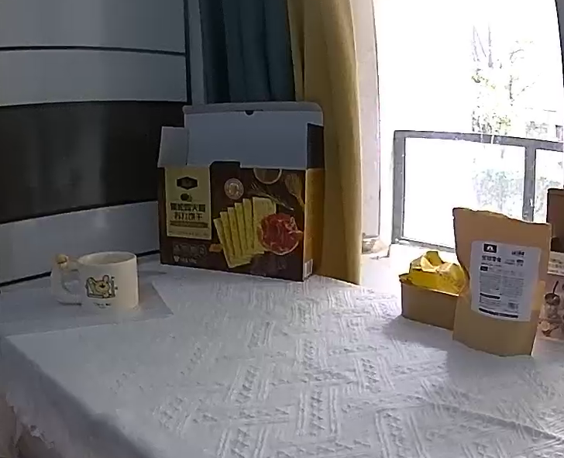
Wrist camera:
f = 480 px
Which one is farther, camera-wise: point (440, 139) or point (86, 194)?
point (440, 139)
What is the distance between the camera and point (495, 189)? Measure in feet. A rough figure will do. Digits only.
8
Point (410, 92) nearer to the lens than point (423, 346)?
No
Length of the straight line joining point (495, 189) and point (86, 194)? Measure in feet. A rough figure will do. Digits only.
7
How do point (331, 20) and point (383, 211) compare, which is closer to the camera?
point (331, 20)
I'd like to know the distance between point (331, 20) and point (383, 211). Measure in feet. A rough figure will do. Digits only.
6
